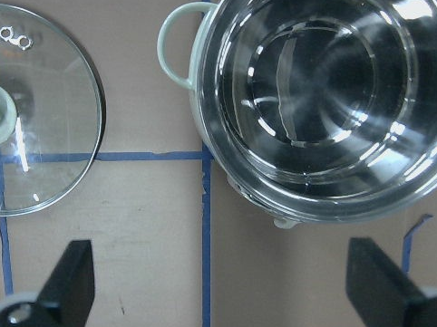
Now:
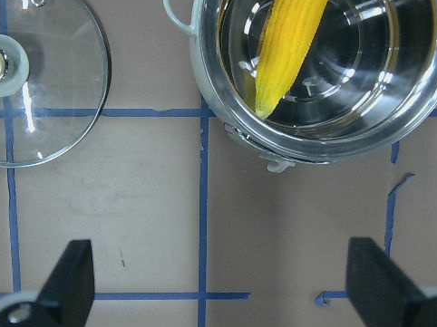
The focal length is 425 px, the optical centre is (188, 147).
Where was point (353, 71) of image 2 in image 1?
[365, 115]
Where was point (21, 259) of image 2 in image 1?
hidden
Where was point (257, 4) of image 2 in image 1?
[262, 43]
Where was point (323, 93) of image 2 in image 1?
[333, 138]
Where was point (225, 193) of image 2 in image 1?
[229, 238]
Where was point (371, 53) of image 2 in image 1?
[386, 95]
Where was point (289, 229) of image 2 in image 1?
[297, 274]
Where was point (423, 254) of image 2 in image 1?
out of view
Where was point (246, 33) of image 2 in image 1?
[250, 74]
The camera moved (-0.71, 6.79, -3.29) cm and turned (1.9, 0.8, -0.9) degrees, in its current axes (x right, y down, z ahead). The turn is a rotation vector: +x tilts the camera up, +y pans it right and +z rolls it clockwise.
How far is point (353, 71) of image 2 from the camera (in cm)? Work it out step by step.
Match in image 1: (365, 115)
Lens distortion: small
Corrected for the turn = (365, 115) rotated by (-1.9, -0.8, 0.9) degrees = (358, 132)
Disparity in y = 132 - 71 = 61 px
Pixels from centre = 132 - 147 = -15 px
Depth = (focal length * move down - pixels from centre * move ahead) / disparity = (425 * 6.79 - (-15) * (-3.29)) / 61 = (2885.75 - 49.35) / 61 = 2836.4 / 61 = 46.5 cm
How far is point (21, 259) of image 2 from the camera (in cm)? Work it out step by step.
Match in image 1: hidden, so can't triangulate
Depth ~ 54.0 cm
